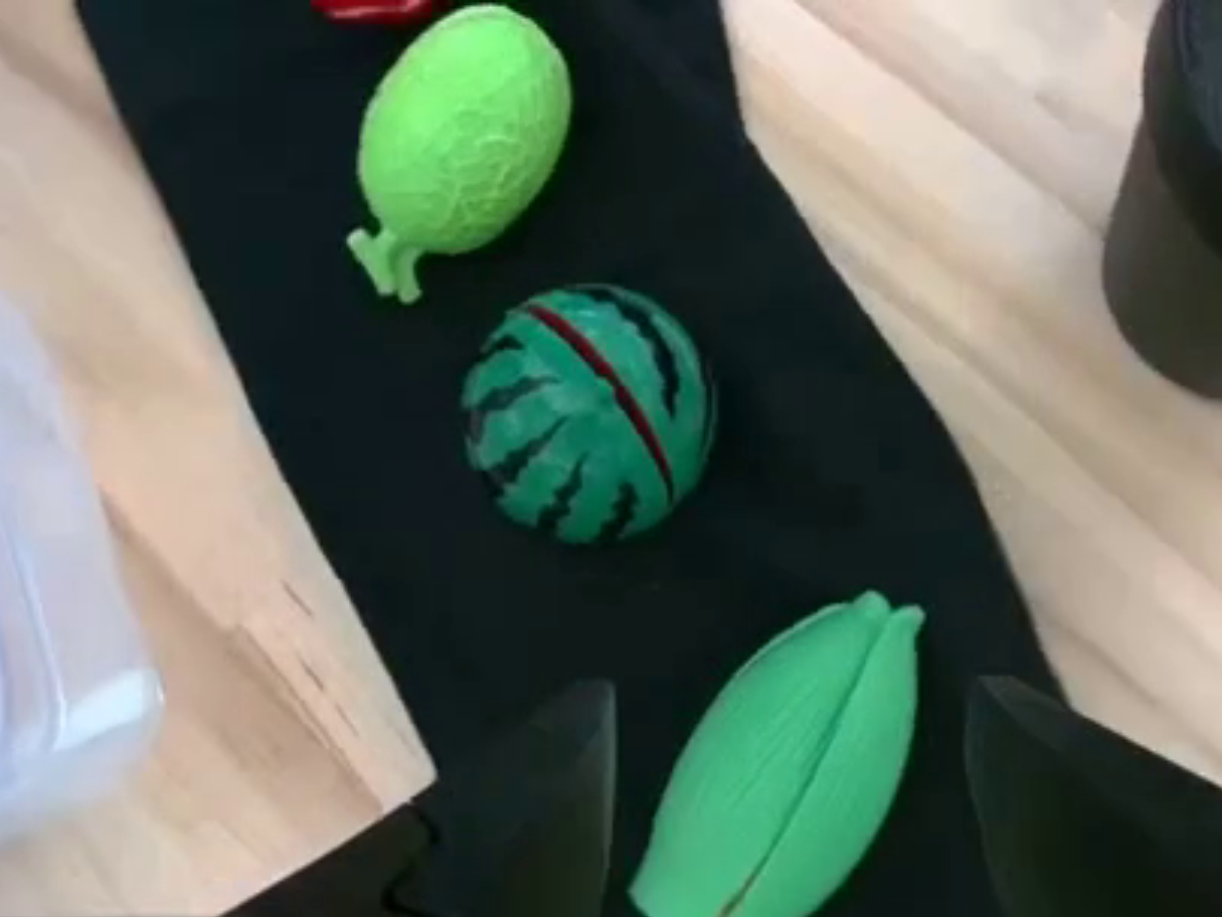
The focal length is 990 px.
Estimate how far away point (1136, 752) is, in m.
0.09
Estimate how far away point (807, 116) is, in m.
0.29
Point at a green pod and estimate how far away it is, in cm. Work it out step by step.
Pixel: (789, 782)
Edge pixels: (703, 716), (882, 828)
Size in pixels = √((882 - 703)² + (828 - 716)²) = 211 px
True size ≈ 4.9 cm
Distance = focal length × true size / size in pixels = 990 × 4.9 / 211 = 23.0 cm
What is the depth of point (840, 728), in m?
0.23
